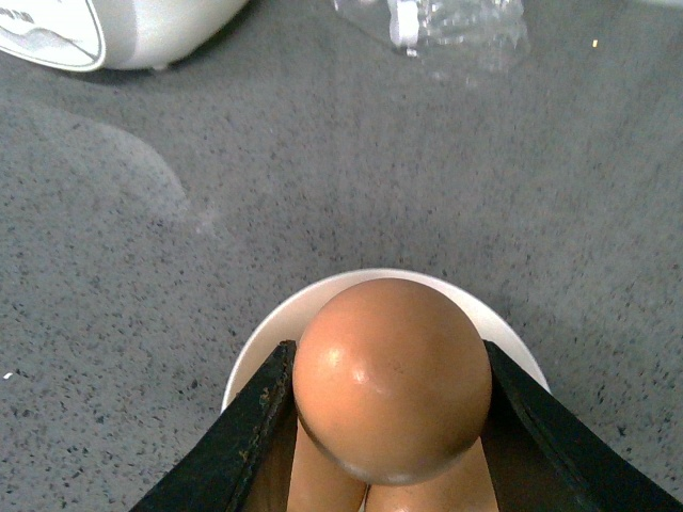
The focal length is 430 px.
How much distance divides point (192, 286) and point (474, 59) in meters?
0.28

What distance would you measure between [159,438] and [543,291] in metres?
0.21

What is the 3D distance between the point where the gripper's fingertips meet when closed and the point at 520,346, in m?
0.09

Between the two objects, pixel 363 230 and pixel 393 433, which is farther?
pixel 363 230

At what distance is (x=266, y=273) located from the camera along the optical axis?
23.6cm

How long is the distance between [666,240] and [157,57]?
359mm

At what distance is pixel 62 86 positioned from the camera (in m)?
0.33

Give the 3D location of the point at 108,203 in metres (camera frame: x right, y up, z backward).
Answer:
(-0.147, 0.036, -0.264)

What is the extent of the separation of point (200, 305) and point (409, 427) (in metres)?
0.18

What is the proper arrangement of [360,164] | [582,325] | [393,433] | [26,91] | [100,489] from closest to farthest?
1. [393,433]
2. [100,489]
3. [582,325]
4. [360,164]
5. [26,91]

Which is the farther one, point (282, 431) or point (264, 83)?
point (264, 83)

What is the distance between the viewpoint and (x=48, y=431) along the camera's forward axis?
0.635 ft

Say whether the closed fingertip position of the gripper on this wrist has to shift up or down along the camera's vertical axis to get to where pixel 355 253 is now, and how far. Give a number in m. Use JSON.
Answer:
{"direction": "up", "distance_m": 0.027}

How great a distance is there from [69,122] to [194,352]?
21.3cm

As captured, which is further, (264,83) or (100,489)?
(264,83)

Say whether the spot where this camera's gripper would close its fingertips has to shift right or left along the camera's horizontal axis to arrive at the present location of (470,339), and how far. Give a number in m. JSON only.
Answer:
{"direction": "right", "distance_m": 0.017}

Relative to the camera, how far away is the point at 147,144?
0.29 metres

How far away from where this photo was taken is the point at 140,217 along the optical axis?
0.849ft

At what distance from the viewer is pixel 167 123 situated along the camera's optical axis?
303mm

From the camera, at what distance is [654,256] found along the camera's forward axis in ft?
0.79

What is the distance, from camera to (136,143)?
0.959 ft

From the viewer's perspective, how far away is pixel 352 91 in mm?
322

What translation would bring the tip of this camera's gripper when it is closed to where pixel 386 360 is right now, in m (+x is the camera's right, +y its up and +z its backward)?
(0.000, 0.005, 0.025)

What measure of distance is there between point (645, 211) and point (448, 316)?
0.25 m

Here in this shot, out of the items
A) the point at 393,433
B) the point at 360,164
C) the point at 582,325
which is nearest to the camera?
the point at 393,433

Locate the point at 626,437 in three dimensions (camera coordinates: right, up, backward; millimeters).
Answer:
(129, -80, -190)

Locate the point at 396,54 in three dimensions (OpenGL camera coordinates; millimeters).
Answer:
(45, 170, -347)
